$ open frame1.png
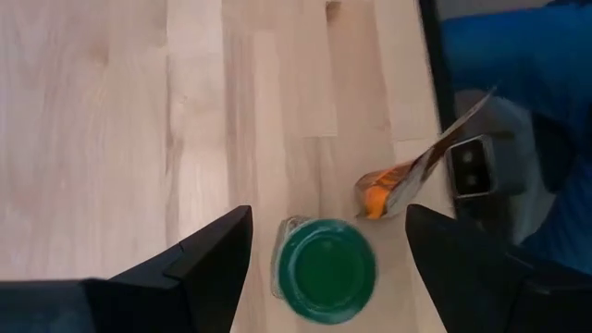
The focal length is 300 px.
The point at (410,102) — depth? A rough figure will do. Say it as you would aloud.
eleven inches
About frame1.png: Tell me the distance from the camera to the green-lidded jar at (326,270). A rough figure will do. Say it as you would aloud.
five inches
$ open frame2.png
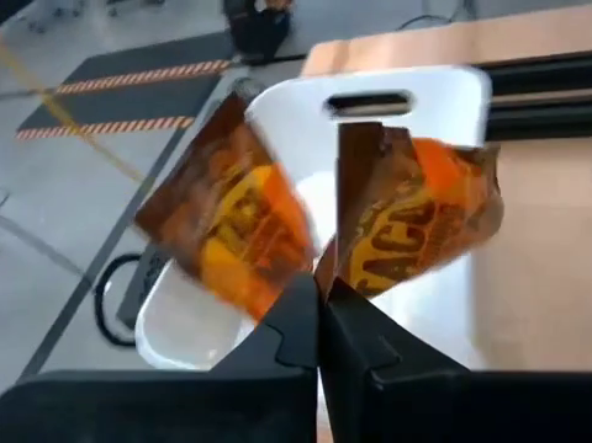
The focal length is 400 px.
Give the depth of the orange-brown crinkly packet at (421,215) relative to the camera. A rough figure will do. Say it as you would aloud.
four inches
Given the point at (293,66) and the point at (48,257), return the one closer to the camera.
the point at (48,257)
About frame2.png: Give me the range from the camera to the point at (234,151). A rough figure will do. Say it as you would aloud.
seven inches
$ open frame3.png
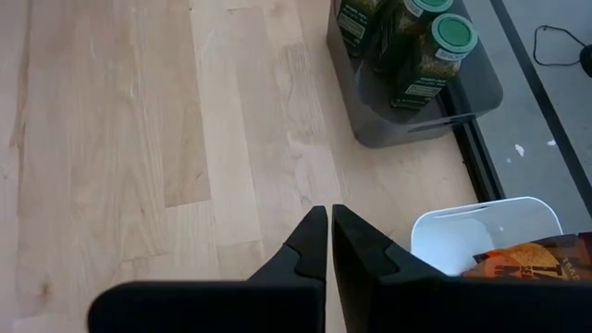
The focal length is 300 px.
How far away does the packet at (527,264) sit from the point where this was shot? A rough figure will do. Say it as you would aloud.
ten inches
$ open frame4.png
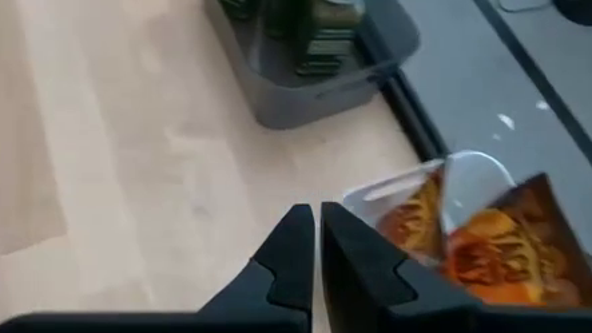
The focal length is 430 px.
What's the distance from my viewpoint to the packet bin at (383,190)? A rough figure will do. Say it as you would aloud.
twelve inches
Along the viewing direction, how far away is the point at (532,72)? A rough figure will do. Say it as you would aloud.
sixty-four inches
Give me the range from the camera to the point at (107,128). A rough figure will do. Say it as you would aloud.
fourteen inches
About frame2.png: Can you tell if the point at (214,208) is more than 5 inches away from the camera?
yes
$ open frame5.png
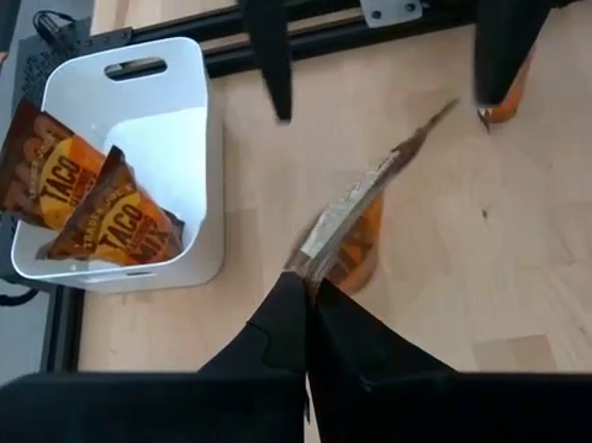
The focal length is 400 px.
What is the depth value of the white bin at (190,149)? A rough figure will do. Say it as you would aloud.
fifteen inches
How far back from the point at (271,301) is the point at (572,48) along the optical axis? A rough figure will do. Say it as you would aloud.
eleven inches
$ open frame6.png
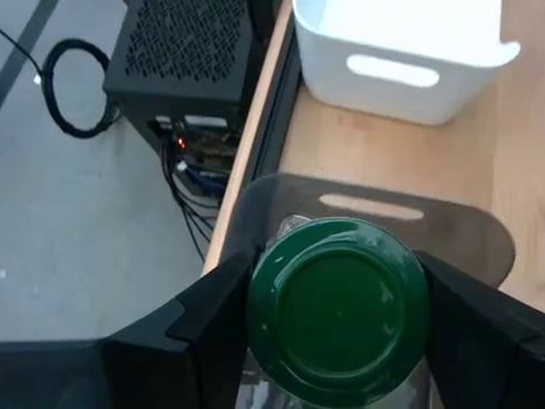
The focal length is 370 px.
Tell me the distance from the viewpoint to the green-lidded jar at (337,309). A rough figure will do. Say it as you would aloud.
three inches
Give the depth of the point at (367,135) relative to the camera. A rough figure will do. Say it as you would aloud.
eleven inches
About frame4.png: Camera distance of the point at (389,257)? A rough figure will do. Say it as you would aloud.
three inches
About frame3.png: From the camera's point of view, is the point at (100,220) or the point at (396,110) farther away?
the point at (396,110)
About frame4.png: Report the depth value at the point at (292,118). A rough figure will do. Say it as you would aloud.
fourteen inches
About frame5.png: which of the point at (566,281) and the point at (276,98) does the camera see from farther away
the point at (566,281)
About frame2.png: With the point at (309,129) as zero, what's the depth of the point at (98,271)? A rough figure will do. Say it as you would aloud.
forty-eight inches
